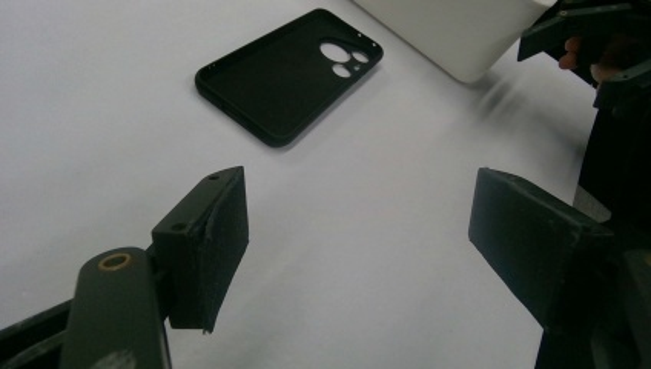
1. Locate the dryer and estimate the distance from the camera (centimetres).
I can't tell, because I don't see any dryer.
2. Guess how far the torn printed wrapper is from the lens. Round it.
I can't find the torn printed wrapper in this picture.
